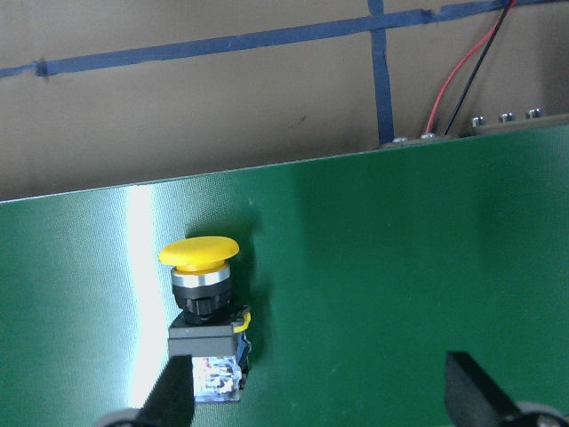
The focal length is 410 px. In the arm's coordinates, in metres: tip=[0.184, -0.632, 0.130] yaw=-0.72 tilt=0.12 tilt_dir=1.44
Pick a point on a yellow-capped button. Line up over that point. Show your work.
Yellow-capped button: pixel (196, 255)
Where the gripper would land: (316, 317)
Offset right in the picture ≈ -0.058 m
Offset up in the picture ≈ 0.038 m
Picture right, in the arm's axes = (cos(yaw), sin(yaw)) = (cos(-0.72), sin(-0.72)) = (0.752, -0.659)
Picture up, in the arm's axes = (-sin(yaw), cos(yaw)) = (0.659, 0.752)
Move = offset right × picture right + offset up × picture up = -0.058 × (0.752, -0.659) + 0.038 × (0.659, 0.752) = (-0.019, 0.067) m
New position = tip + move = (0.184, -0.632) + (-0.019, 0.067) = (0.165, -0.565) m
Length of the move = √((-0.019)² + 0.067²) = 0.070 m
Lined up already (within 0.02 m)? 0.070 ≥ 0.02, so no
